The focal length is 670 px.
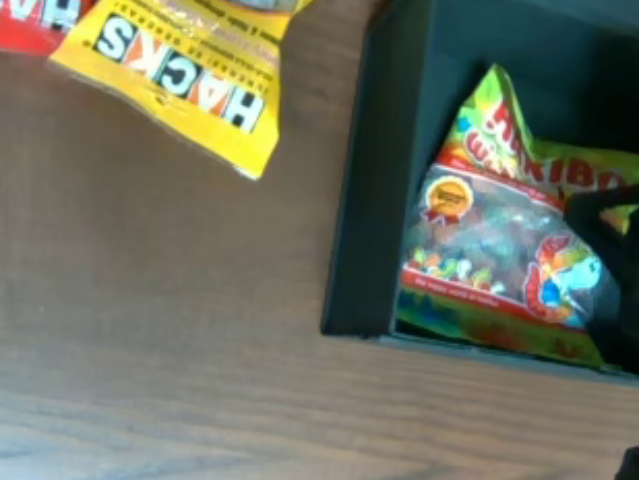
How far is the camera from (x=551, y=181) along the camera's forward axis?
0.395 meters

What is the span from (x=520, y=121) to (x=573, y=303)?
0.361 ft

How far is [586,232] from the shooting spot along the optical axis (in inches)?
14.05

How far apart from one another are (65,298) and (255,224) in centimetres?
10.5

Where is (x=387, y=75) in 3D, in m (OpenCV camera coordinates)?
(0.036, -0.087, 0.357)

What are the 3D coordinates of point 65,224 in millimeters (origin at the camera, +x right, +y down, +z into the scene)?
(-127, -8, 331)

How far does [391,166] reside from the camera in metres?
0.329

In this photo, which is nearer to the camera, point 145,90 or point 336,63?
point 145,90

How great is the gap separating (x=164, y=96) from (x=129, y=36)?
3.3 centimetres

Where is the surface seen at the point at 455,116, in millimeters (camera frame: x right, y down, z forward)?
(82, -74, 407)

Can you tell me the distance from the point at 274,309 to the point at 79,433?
0.115 metres

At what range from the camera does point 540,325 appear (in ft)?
1.255

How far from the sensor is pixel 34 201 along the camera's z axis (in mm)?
327

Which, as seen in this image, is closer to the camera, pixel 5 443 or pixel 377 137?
pixel 5 443

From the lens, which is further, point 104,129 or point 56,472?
point 104,129

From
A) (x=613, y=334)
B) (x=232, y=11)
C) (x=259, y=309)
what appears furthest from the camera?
(x=613, y=334)

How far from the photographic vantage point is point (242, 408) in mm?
349

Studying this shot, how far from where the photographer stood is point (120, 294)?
0.335 meters

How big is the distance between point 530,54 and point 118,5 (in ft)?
0.758

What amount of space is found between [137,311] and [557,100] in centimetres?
29.0

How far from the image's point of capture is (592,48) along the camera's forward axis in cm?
37.8

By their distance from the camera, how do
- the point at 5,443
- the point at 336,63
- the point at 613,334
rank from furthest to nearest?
the point at 613,334
the point at 336,63
the point at 5,443

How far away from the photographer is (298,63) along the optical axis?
1.256 ft
